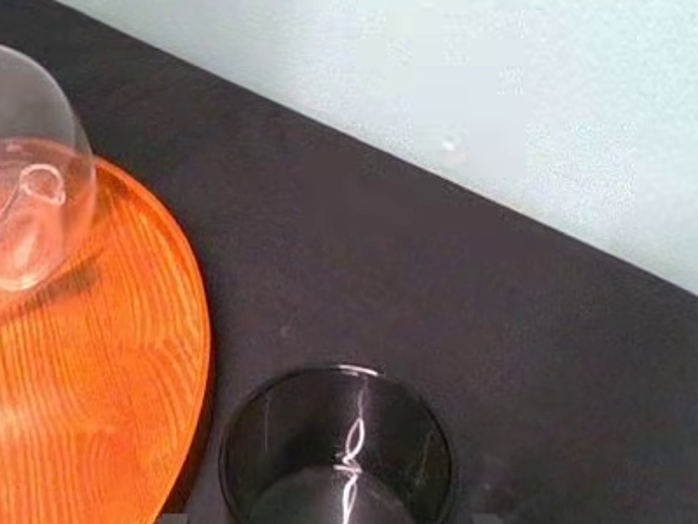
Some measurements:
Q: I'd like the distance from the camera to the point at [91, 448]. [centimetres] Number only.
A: 24.5
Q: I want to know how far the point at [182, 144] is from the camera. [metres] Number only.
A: 0.398
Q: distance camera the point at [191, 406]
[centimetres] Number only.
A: 25.7
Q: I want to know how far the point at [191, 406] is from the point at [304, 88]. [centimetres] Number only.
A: 22.4
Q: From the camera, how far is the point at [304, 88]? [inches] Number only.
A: 16.3
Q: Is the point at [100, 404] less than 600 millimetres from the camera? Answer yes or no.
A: yes
